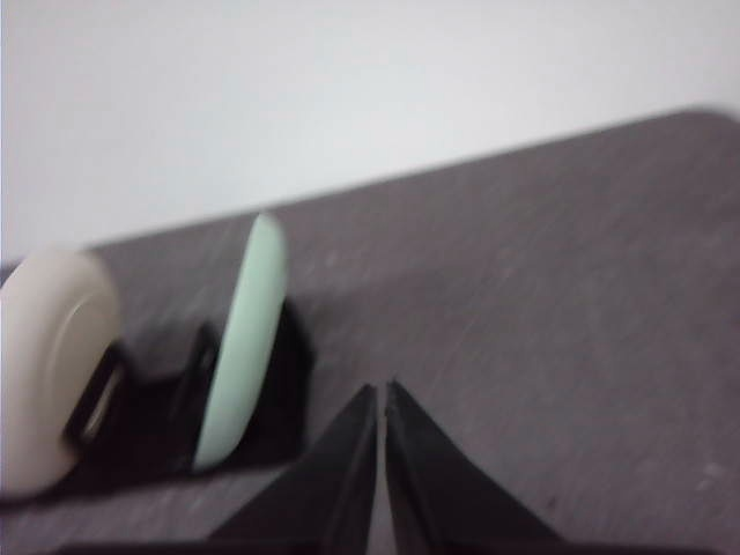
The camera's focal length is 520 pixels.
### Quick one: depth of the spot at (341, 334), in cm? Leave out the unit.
52.2

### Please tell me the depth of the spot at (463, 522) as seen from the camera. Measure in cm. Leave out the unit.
7.1

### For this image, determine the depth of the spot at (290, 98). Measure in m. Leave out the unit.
0.706

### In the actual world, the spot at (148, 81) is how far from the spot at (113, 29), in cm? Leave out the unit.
6.9

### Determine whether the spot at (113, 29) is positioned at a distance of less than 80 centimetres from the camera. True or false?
true

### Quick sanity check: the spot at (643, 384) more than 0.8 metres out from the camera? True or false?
false

